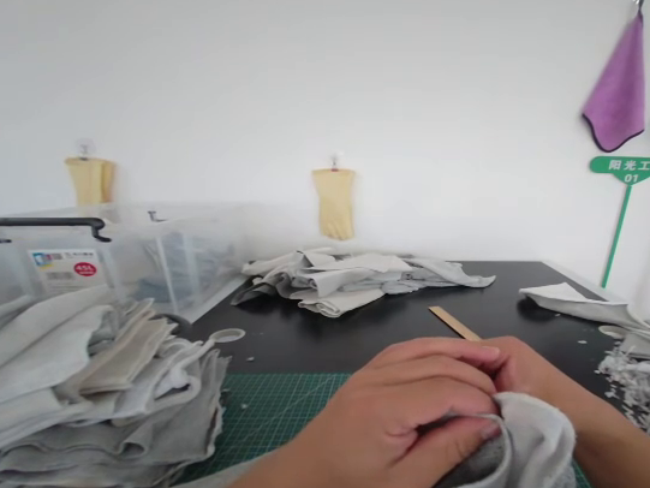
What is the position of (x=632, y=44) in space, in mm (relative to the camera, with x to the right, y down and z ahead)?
(890, -778, 943)

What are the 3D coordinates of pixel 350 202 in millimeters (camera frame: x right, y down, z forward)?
(97, -184, 1284)

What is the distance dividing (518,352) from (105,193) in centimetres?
153.3

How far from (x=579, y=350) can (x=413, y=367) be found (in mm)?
600

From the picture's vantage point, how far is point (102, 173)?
1454 mm

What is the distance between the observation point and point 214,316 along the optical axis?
92.8 centimetres

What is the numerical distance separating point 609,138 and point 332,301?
1101mm

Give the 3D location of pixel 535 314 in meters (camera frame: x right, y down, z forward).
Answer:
(0.509, 0.228, 0.794)

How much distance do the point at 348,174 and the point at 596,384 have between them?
3.434ft

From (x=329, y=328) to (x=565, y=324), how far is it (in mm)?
536

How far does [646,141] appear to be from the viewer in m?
1.02

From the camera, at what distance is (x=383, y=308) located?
1.01 meters

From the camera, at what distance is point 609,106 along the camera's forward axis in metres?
1.00

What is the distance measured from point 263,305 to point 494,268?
74.1cm

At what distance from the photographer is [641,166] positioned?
108.3 cm

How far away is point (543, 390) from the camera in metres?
0.18

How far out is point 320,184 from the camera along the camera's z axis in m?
1.30

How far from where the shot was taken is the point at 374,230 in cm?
126.4
